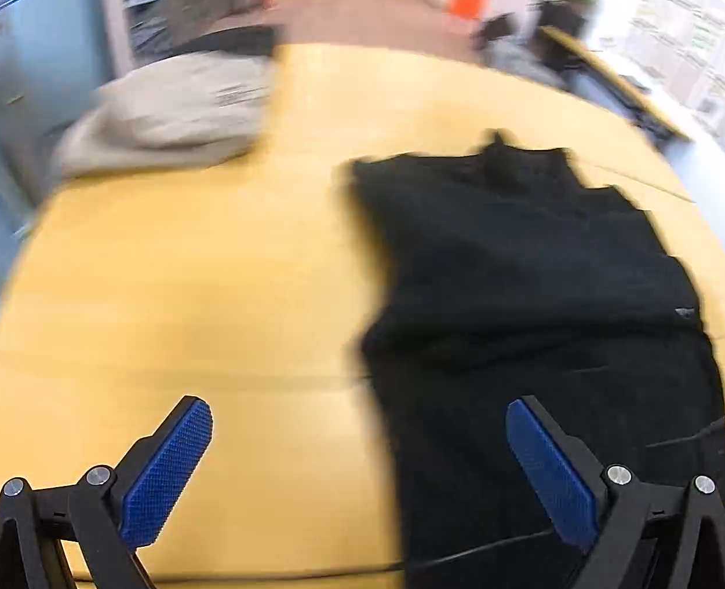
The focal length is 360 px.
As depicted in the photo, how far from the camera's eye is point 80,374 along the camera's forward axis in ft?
0.746

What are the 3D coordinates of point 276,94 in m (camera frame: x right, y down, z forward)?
(-0.137, -0.321, 0.502)

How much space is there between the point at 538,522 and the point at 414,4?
5.592m

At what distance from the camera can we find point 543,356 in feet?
0.888

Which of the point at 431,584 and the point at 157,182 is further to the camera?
the point at 157,182

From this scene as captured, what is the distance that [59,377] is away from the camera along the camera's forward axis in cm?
22.0

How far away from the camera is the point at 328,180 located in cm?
39.5

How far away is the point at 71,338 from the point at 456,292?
0.333m

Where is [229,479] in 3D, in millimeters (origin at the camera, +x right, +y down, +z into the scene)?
(-94, 129, 217)

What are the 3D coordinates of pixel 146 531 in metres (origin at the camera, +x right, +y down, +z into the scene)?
(-0.051, 0.056, 0.060)

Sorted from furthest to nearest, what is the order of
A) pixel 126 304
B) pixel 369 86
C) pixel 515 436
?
pixel 369 86, pixel 126 304, pixel 515 436

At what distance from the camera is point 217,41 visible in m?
0.450

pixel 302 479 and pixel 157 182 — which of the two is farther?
pixel 157 182

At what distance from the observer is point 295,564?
18.9cm

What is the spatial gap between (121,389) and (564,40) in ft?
9.364

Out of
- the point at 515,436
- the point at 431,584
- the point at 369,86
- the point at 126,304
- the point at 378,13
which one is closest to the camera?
the point at 515,436

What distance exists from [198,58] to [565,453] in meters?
0.606

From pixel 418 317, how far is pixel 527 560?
0.209 meters

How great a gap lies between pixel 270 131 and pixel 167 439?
0.446 metres

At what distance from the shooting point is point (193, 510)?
0.198 m

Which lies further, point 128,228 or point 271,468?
point 128,228

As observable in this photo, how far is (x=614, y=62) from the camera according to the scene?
1645mm

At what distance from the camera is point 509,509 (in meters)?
0.215
